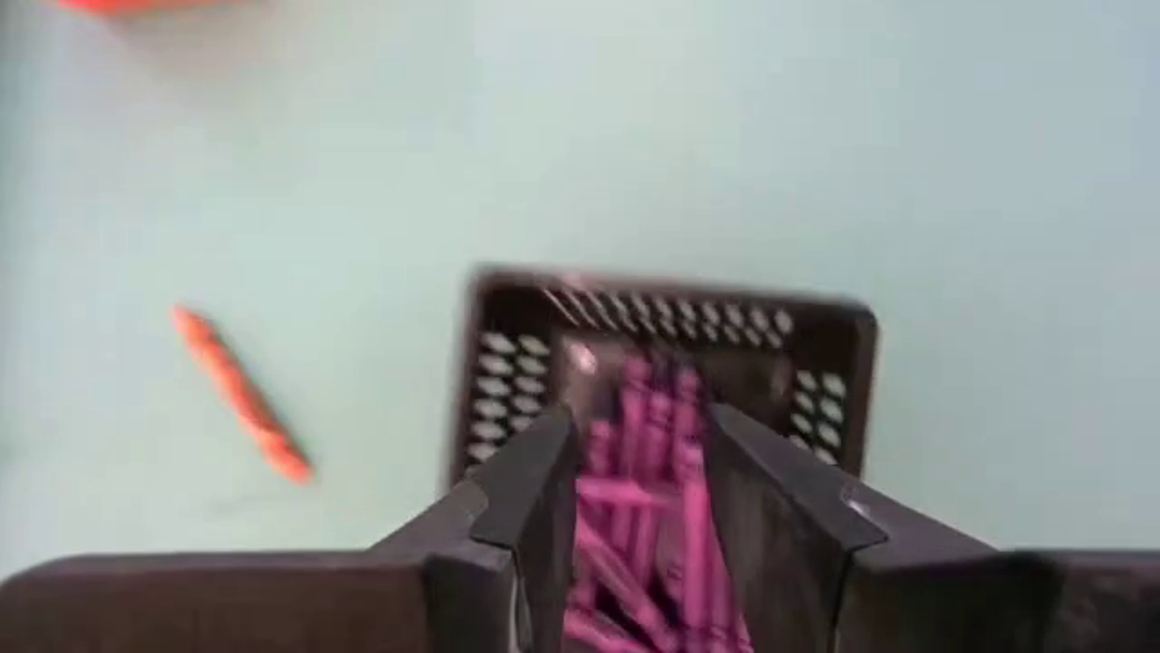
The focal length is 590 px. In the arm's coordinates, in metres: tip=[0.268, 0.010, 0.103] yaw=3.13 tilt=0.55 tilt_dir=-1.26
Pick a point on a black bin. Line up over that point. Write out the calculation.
Black bin: at (662, 370)
Going straight down, the gripper lands at: (669, 435)
Gap right in the picture ≈ -0.002 m
Gap up in the picture ≈ 0.022 m
Picture right, in the arm's axes = (cos(yaw), sin(yaw)) = (cos(3.13), sin(3.13)) = (-1.000, 0.012)
Picture up, in the arm's axes = (-sin(yaw), cos(yaw)) = (-0.012, -1.000)
Move = gap right · picture right + gap up · picture up = -0.002 · (-1.000, 0.012) + 0.022 · (-0.012, -1.000) = (0.002, -0.022) m
Goal = tip + move = (0.268, 0.010) + (0.002, -0.022) = (0.270, -0.012) m
Distance to move = √(0.002² + (-0.022)²) = 0.022 m
Already lined up (within 0.02 m)? 0.022 ≥ 0.02, so no
